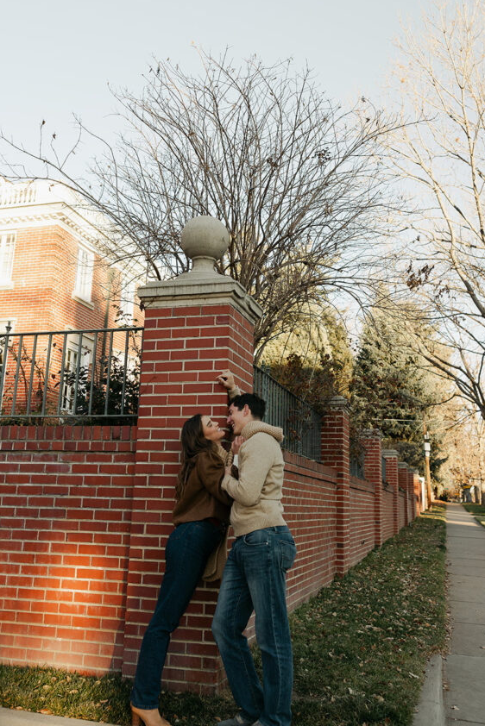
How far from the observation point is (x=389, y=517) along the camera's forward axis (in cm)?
1702

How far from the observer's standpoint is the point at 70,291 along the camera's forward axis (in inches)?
747

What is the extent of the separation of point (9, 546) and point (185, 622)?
63.1 inches

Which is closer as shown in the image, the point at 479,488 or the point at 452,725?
the point at 452,725

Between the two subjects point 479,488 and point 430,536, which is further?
point 479,488

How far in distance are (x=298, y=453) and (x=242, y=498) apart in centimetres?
389

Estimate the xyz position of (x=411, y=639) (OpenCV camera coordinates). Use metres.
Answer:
(1.59, 2.60, 6.24)

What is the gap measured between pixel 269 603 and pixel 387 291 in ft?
23.2

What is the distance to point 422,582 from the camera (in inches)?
386

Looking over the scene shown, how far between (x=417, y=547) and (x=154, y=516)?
11.6 meters

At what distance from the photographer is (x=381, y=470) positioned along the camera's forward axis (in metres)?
15.2

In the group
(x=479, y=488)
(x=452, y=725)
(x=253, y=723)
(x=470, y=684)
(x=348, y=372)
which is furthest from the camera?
(x=479, y=488)

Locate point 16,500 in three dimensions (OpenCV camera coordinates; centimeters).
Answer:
(-176, 107, 513)

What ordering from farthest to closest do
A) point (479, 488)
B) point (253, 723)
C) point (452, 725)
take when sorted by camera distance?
point (479, 488) → point (452, 725) → point (253, 723)

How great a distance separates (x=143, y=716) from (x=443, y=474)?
165 feet

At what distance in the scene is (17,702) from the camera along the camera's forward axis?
4117 mm

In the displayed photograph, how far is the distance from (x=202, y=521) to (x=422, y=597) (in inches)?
219

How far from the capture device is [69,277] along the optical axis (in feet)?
62.2

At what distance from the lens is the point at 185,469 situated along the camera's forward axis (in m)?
4.12

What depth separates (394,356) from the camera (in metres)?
11.7

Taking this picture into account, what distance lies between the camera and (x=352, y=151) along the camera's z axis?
29.1ft

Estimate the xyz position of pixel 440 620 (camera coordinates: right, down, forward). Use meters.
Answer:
(2.21, 2.86, 7.36)
